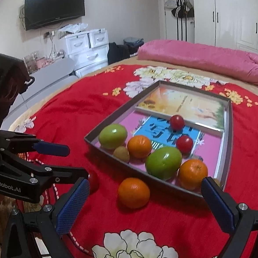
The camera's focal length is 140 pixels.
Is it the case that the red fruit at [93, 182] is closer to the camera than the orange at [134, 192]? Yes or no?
No.
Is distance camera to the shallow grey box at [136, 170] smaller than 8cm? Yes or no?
No.
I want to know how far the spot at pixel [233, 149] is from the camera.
About 19.2cm.
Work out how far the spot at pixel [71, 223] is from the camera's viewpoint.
About 6.8cm.
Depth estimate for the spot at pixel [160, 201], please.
About 15.7cm.
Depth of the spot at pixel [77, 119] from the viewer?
About 33.8cm.
